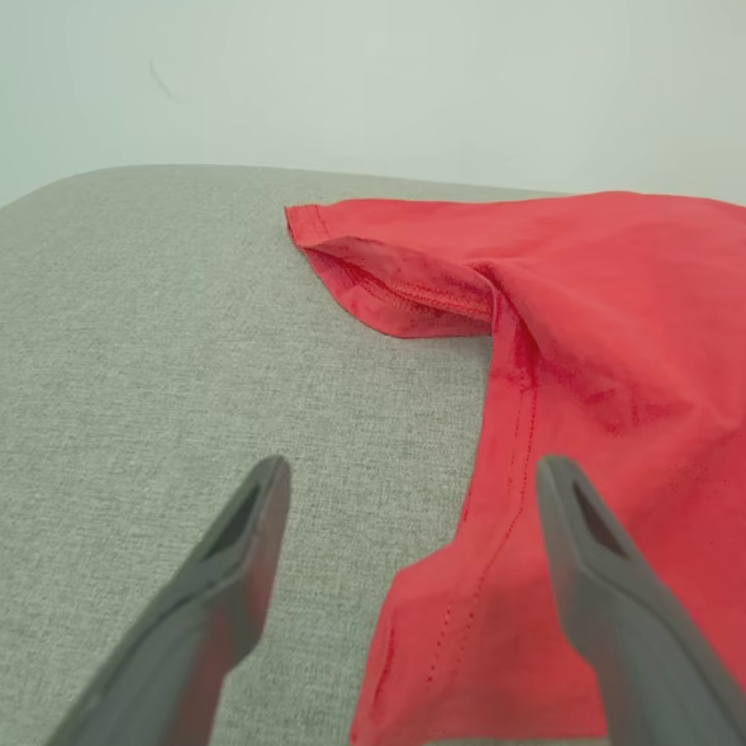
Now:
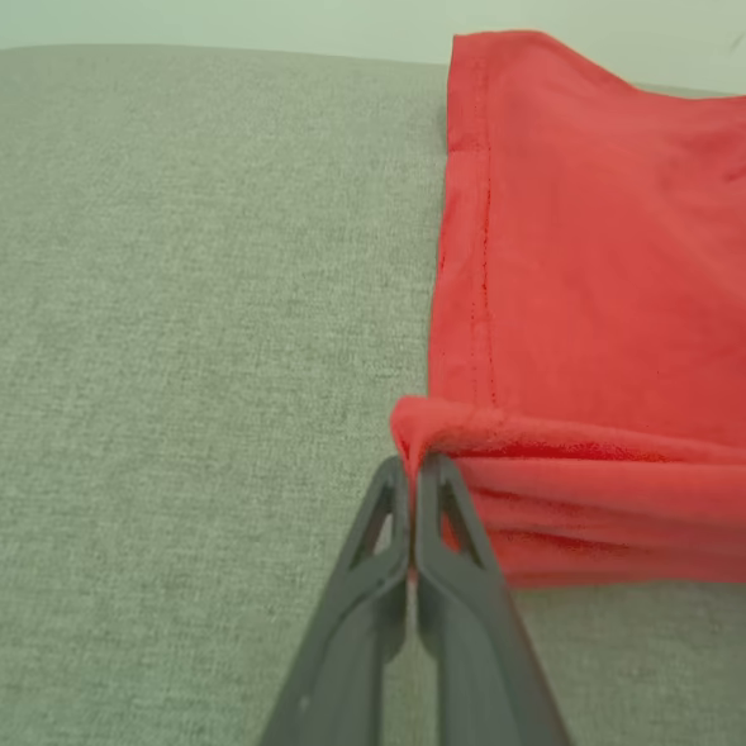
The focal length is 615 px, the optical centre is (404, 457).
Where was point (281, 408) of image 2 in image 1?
[404, 549]
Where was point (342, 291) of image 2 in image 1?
[453, 434]
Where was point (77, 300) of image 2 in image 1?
[215, 435]
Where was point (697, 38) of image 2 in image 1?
out of view
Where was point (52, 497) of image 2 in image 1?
hidden
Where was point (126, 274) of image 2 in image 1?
[257, 410]
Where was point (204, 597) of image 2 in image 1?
[341, 735]
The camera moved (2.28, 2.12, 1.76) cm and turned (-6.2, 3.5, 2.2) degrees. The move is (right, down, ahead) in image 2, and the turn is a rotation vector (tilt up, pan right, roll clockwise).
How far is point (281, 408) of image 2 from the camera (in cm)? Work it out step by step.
Same point in image 1: (404, 549)
Lens distortion: small
Corrected for the turn = (404, 549) rotated by (6.2, -3.5, -2.2) degrees = (369, 483)
Parallax in x = 369 - 281 = 88 px
Pixels from centre = 369 - 404 = -35 px
Depth = (focal length * move right - pixels from centre * move ahead) / parallax = (615 * 2.28 - (-35) * 1.76) / 88 = (1402.2 - (-61.6)) / 88 = 1463.8 / 88 = 16.6 cm
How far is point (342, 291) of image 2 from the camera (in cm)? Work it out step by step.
Same point in image 1: (453, 434)
Lens distortion: small
Corrected for the turn = (453, 434) rotated by (6.2, -3.5, -2.2) degrees = (413, 366)
Parallax in y = 366 - 291 = 75 px
Pixels from centre = 366 - 457 = -91 px
Depth = (focal length * move down - pixels from centre * move ahead) / parallax = (615 * 2.12 - (-91) * 1.76) / 75 = (1303.8 - (-160.16)) / 75 = 1463.96 / 75 = 19.5 cm
